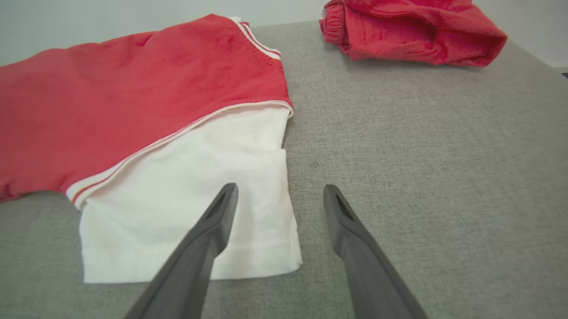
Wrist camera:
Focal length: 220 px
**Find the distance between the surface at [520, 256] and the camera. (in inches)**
4.2

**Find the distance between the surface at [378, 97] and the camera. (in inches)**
7.1

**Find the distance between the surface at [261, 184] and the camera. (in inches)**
5.0

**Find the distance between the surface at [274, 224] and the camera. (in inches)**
4.7

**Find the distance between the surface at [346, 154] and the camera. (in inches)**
5.9

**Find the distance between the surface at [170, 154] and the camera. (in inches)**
5.6

